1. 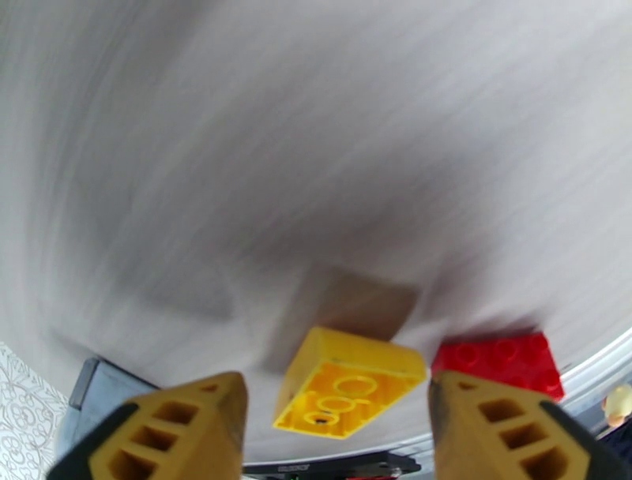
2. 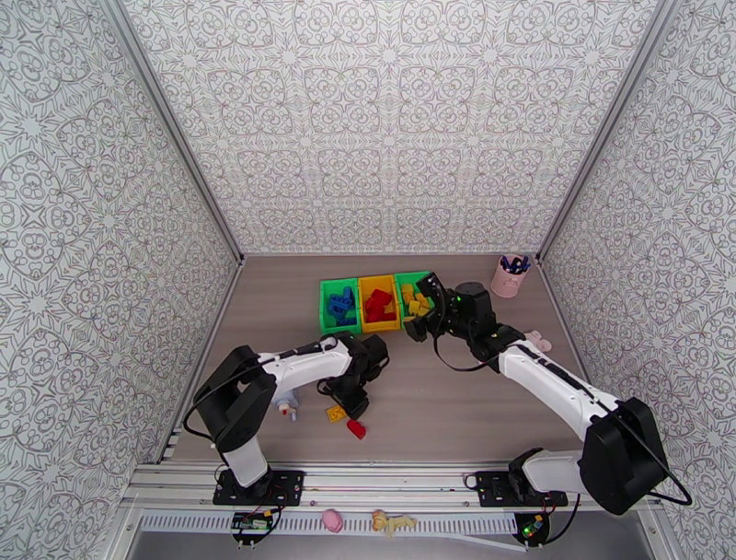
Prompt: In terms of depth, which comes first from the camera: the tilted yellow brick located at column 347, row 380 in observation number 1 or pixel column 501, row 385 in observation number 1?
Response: Pixel column 501, row 385 in observation number 1

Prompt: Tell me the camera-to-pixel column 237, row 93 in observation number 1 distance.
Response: Around 6.1 cm

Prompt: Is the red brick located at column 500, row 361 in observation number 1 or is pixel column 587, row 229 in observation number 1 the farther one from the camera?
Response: The red brick located at column 500, row 361 in observation number 1

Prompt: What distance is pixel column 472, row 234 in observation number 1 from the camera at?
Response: Around 7.9 cm

